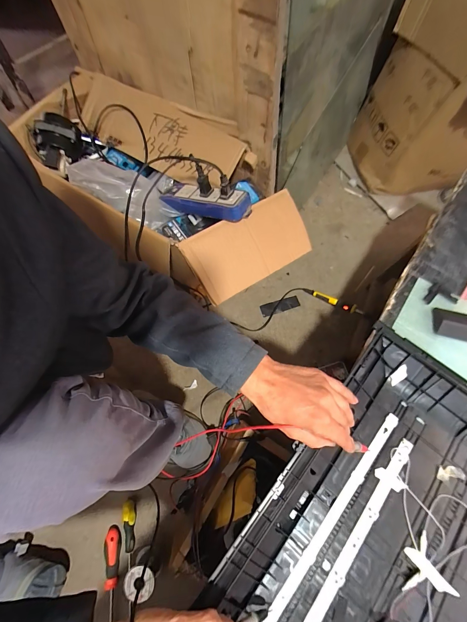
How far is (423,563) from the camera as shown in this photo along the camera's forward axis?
12.78 inches

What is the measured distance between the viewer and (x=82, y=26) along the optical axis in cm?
51.9

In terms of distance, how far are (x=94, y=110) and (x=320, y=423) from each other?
836 mm

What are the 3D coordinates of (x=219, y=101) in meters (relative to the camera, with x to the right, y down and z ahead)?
(-0.025, -0.388, 0.479)

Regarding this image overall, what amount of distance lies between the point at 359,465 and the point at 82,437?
1.169 ft

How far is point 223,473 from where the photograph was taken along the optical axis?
0.517 m

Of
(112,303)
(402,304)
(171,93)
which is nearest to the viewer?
(112,303)

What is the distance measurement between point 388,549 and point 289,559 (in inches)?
5.07

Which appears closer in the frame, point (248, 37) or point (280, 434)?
point (248, 37)

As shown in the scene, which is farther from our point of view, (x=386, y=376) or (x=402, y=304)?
(x=402, y=304)

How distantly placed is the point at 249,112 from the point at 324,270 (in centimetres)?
46.8

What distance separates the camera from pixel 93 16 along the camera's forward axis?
47.5 cm

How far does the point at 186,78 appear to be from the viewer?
476 millimetres

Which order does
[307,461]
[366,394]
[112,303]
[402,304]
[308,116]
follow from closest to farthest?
1. [112,303]
2. [307,461]
3. [366,394]
4. [402,304]
5. [308,116]

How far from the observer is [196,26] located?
1.326ft

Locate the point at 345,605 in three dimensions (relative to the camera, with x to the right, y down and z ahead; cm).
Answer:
(13.5, 35.6, 31.2)

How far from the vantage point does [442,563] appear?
32.5 centimetres

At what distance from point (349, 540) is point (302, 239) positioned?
1.563 feet

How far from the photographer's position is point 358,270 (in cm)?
78.4

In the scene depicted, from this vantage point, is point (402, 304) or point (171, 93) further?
point (171, 93)

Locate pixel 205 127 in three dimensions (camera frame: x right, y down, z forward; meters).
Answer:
(-0.058, -0.377, 0.533)

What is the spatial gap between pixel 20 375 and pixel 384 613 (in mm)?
481

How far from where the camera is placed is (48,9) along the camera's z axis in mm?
759
